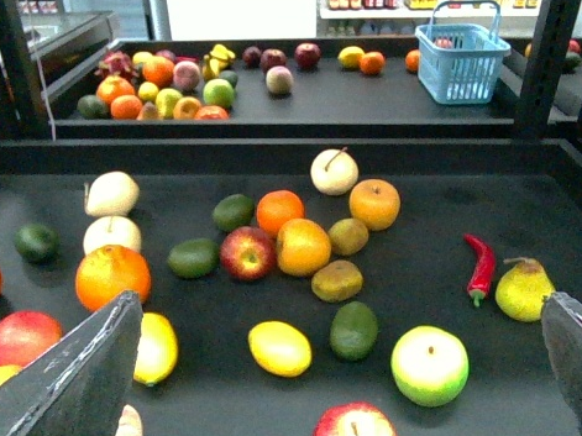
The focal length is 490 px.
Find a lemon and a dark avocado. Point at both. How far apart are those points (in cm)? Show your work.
Lemon: at (281, 350), depth ≈ 56.3 cm
Dark avocado: at (355, 329), depth ≈ 58.6 cm
Difference in the image plane ≈ 8.9 cm
Depth difference = 58.6 - 56.3 = 2.3 cm
Total distance = sqrt(difference in the image plane^2 + depth difference^2) = sqrt(8.9^2 + 2.3^2) = 9.2 cm
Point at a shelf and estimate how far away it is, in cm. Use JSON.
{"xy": [434, 205], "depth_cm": 88.7}
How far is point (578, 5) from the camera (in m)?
0.860
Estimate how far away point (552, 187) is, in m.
0.931
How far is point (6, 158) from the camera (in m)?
0.984
